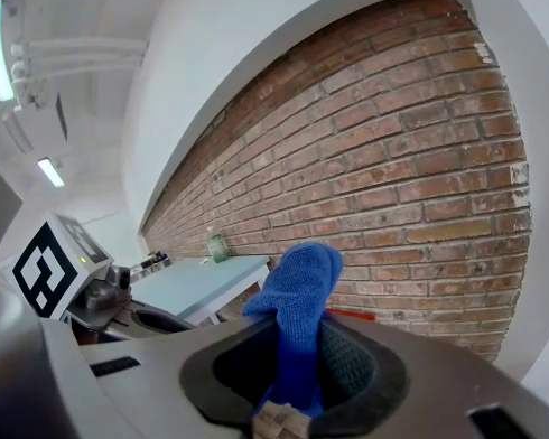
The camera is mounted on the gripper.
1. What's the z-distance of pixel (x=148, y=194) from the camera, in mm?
Approximately 1506 mm.
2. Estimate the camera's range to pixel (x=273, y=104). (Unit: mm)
Looks like 553 mm.
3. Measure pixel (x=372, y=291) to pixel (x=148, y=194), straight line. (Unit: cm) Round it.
Looks like 194 cm.
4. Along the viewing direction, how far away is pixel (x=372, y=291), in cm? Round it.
Close to 49 cm.
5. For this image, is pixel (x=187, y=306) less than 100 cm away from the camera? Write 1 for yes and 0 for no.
1
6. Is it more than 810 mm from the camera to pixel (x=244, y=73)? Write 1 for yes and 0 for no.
0
